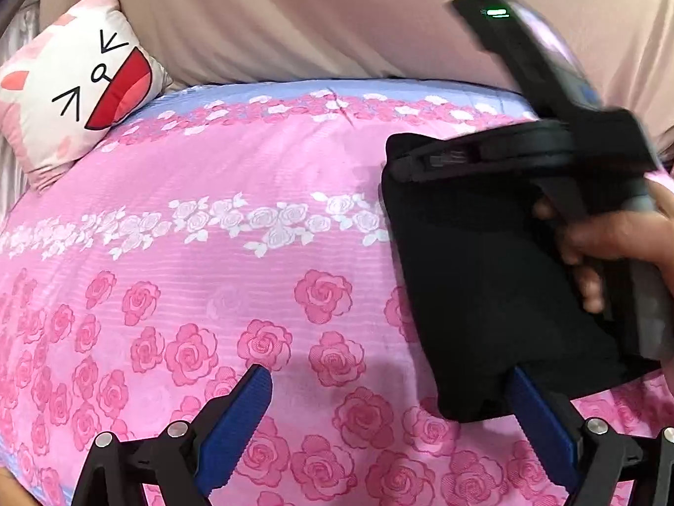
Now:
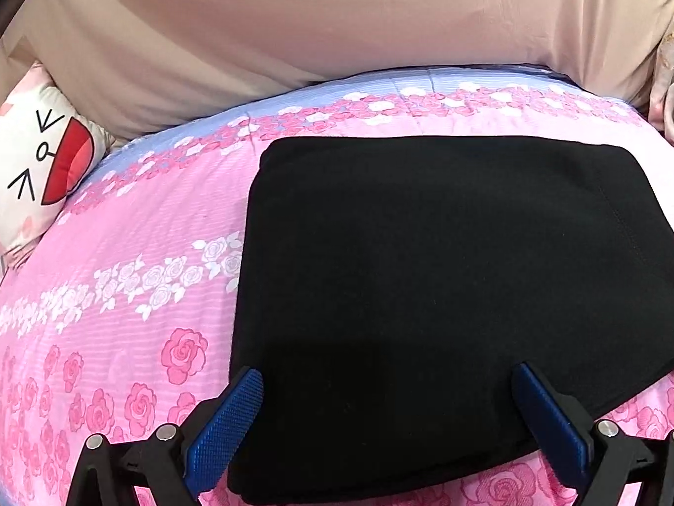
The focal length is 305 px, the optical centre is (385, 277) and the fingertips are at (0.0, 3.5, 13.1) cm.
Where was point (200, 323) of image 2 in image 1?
[338, 268]
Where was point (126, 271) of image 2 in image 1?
[221, 206]
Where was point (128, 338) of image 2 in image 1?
[236, 273]
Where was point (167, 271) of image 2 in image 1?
[282, 214]
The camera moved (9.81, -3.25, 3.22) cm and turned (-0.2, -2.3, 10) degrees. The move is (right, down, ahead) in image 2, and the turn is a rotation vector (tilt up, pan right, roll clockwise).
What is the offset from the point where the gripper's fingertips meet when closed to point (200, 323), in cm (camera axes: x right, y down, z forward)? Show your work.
Match in image 1: (338, 268)
Lens distortion: too large to triangulate
Estimated depth ≈ 17.2 cm
Right of the camera ≈ -12.1 cm
Down from the camera ≈ 3.0 cm
Offset = (right, down, depth) - fingertips = (-12.1, 3.0, 17.2) - (0.0, 3.5, 13.1) = (-12.1, -0.5, 4.1) cm
Between the fingers? no
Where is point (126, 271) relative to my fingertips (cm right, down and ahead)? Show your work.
Match in image 1: (221, 206)
Lens distortion: too large to triangulate
Estimated depth ≈ 20.8 cm
Right of the camera ≈ -24.1 cm
Down from the camera ≈ -0.6 cm
Offset = (right, down, depth) - fingertips = (-24.1, -0.6, 20.8) - (0.0, 3.5, 13.1) = (-24.1, -4.1, 7.7) cm
Between the fingers? no
